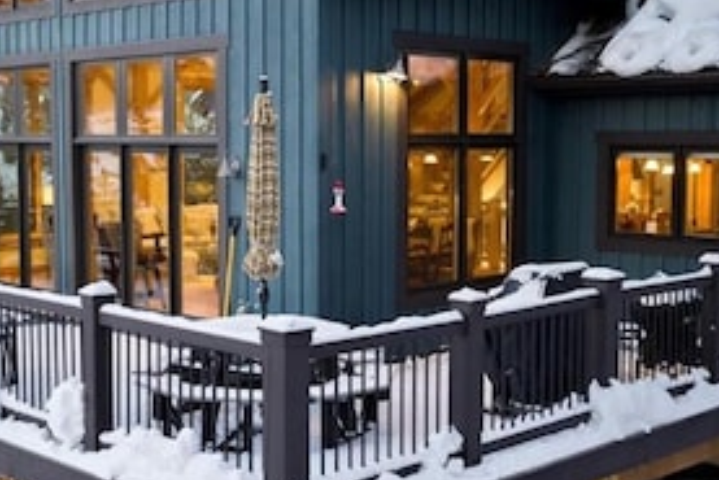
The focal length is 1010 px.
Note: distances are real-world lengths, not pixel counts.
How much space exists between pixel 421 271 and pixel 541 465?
3.22 meters

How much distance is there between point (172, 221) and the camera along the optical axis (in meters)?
9.28

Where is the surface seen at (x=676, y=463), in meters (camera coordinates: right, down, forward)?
(2.31, 1.63, 7.56)

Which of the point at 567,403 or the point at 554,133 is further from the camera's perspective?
the point at 554,133

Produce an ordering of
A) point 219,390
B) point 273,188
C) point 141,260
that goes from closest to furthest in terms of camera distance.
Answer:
point 219,390
point 273,188
point 141,260

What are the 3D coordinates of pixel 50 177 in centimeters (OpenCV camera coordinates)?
(-330, -67, 1058)

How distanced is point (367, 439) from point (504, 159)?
15.1ft

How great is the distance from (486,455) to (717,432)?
2.44 m

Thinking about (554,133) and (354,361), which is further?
(554,133)

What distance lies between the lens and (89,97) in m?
10.0

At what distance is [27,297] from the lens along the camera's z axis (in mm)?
6058

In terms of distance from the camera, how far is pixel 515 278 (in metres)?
7.50

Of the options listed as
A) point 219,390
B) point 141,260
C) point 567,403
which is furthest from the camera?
point 141,260

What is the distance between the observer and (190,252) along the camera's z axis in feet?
30.0

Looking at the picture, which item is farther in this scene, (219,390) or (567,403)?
(567,403)

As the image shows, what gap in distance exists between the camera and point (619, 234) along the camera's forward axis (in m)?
9.53

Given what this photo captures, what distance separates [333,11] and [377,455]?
3.90m

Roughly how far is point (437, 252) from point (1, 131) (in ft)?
17.7

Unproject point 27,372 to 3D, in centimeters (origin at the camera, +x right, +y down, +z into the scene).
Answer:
(-221, 88, 662)

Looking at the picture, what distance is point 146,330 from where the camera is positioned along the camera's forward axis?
5.28 metres

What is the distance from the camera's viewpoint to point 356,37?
8001 mm

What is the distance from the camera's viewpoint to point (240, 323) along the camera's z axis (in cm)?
680

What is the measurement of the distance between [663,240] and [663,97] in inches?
50.6
